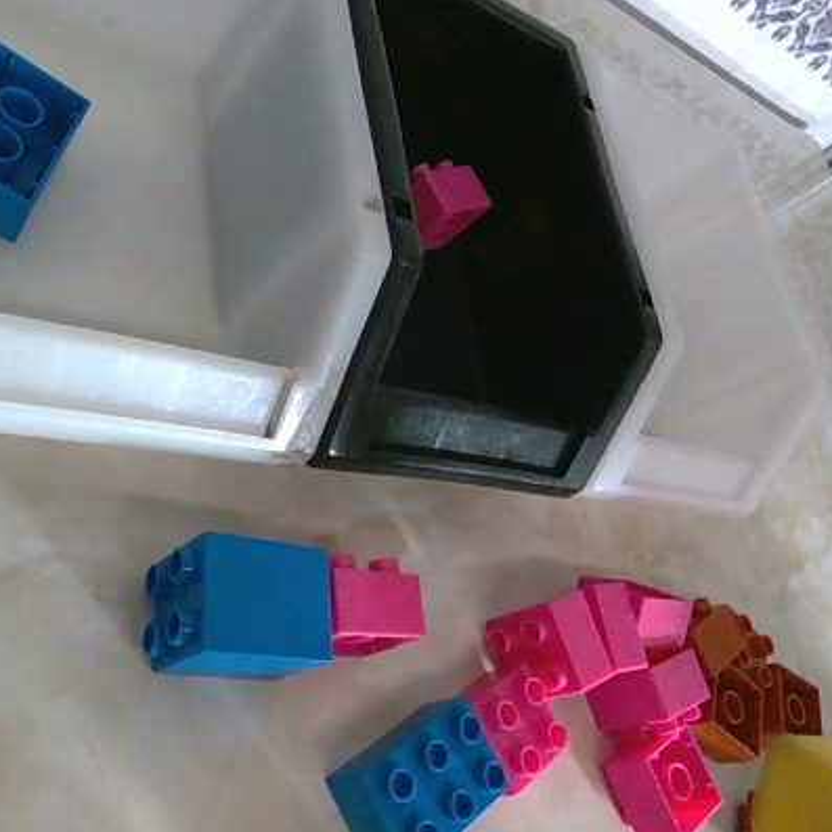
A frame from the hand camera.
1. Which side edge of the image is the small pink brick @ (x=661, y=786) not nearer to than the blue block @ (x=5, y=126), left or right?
left
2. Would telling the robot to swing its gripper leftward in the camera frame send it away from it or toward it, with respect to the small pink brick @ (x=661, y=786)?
away from it
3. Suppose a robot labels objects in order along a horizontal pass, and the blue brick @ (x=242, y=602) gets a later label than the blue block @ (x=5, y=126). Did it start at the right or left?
left
